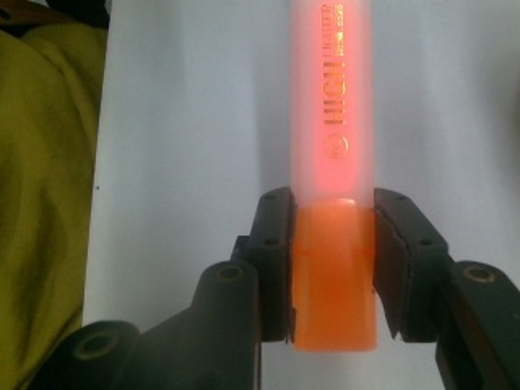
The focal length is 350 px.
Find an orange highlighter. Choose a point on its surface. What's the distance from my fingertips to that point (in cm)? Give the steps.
Where the fingertips would meet: pixel (328, 215), depth ≈ 11.2 cm
Orange highlighter: pixel (332, 247), depth ≈ 8.1 cm
Forward = object depth − fingertip depth = 8.1 − 11.2 = -3.1 cm
Right of the fingertips ≈ -0.1 cm
Down from the fingertips ≈ 0.6 cm
Distance = √(forward² + right² + down²) = √((-3.1)² + (-0.1)² + 0.6²) = 3.2 cm
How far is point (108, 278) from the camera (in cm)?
15.6
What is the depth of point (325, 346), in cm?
8.0
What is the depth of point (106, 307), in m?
0.15
